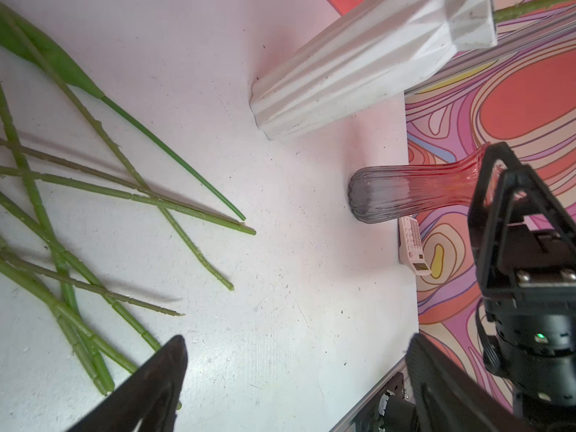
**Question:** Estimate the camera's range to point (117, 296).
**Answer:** 198 millimetres.

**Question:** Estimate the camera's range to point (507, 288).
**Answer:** 164 millimetres.

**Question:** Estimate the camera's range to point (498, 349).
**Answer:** 231 millimetres.

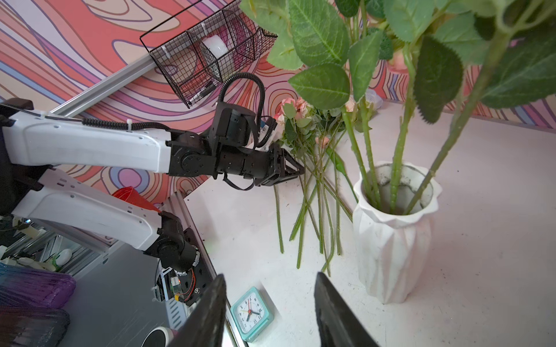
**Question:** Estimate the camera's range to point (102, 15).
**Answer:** 467 millimetres.

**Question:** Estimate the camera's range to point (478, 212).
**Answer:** 352 millimetres.

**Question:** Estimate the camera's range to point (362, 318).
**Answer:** 317 millimetres.

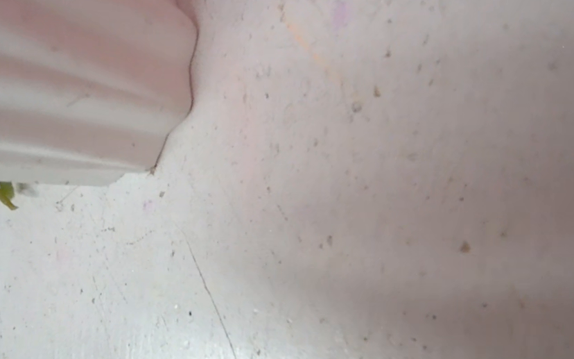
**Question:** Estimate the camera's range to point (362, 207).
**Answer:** 142 millimetres.

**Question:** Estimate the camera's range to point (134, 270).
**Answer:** 173 millimetres.

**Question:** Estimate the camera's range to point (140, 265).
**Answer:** 172 millimetres.

